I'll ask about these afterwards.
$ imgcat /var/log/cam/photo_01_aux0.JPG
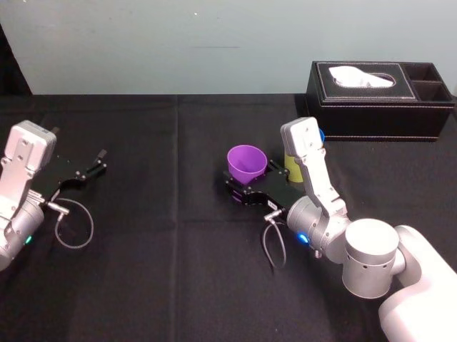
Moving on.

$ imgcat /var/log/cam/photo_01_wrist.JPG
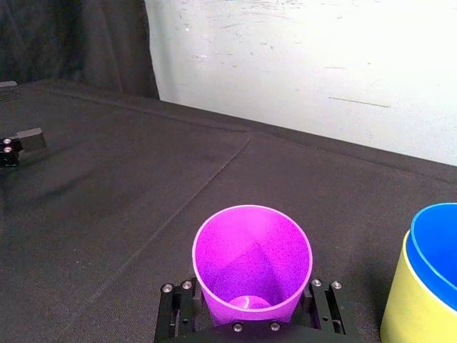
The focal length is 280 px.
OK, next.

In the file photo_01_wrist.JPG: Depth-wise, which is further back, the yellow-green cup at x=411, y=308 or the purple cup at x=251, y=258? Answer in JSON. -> {"value": "purple cup"}
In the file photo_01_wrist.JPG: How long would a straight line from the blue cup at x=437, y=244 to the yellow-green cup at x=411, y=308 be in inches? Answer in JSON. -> {"value_in": 1.8}
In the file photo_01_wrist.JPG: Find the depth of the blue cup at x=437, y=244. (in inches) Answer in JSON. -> {"value_in": 6.2}
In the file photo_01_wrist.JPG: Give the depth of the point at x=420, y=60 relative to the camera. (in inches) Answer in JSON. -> {"value_in": 19.4}
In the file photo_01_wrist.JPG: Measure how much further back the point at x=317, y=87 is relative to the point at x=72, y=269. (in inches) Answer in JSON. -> {"value_in": 15.2}
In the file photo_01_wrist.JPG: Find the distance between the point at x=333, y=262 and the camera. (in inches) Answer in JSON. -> {"value_in": 9.1}
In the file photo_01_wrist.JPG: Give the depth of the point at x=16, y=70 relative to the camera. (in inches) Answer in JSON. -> {"value_in": 24.2}
